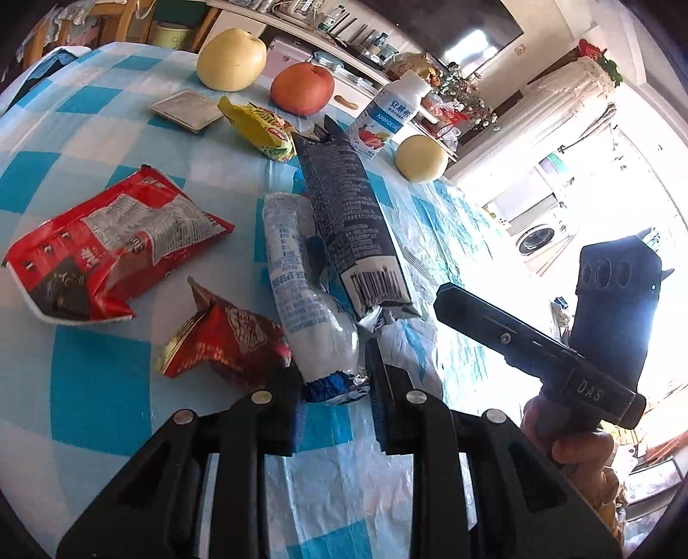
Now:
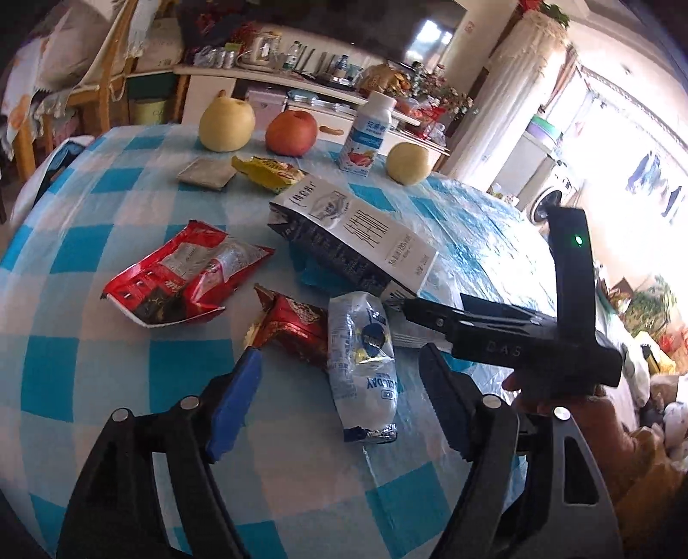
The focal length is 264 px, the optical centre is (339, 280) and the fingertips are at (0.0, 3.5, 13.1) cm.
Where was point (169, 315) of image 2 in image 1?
[71, 305]
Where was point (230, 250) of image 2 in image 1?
[171, 221]
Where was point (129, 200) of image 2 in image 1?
[90, 126]
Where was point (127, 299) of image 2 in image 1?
[28, 271]
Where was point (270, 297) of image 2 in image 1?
[206, 302]
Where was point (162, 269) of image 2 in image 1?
[82, 231]
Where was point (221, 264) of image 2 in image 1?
[151, 240]
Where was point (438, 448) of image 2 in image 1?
[376, 506]
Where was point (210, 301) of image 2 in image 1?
[126, 292]
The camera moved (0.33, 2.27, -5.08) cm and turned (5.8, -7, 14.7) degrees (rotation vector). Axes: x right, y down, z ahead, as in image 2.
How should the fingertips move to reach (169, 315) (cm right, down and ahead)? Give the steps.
Same point in image 1: (71, 305)
Lens distortion: too large to triangulate
Estimated depth ≈ 12.0 cm
Right of the camera ≈ -9.2 cm
Down from the camera ≈ 1.9 cm
From the fingertips = (right, down, depth) - fingertips = (-9.2, 1.9, 12.0) - (0.0, 3.5, 13.1) = (-9.2, -1.6, -1.1) cm
Between the fingers? no
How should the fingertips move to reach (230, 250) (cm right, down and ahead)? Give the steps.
Same point in image 1: (171, 221)
Lens distortion: noticeable, but triangulation still works here
Corrected for the turn = (171, 221) rotated by (-5.8, 7, -14.7) degrees = (209, 288)
Disparity in y = 288 - 250 = 38 px
Pixels from centre = 288 - 280 = 8 px
Depth = (focal length × move down - pixels from centre × move ahead) / disparity = (264 × 2.27 - 8 × (-5.08)) / 38 = (599.28 - (-40.64)) / 38 = 639.92 / 38 = 16.8 cm
Right of the camera ≈ -7.4 cm
Down from the camera ≈ -2.0 cm
From the fingertips = (right, down, depth) - fingertips = (-7.4, -2.0, 16.8) - (0.0, 3.5, 13.1) = (-7.4, -5.5, 3.7) cm
Between the fingers? no
